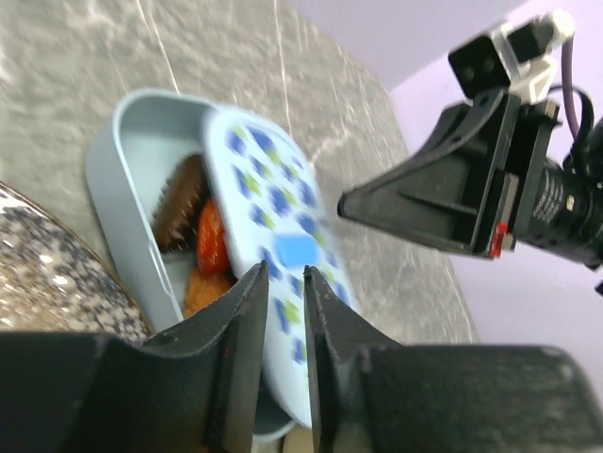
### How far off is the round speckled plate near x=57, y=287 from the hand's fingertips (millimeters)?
Estimated at 97 mm.

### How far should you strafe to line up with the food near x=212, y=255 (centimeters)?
Best guess: 4.0 cm to the left.

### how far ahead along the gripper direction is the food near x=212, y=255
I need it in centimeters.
About 2.9 cm.

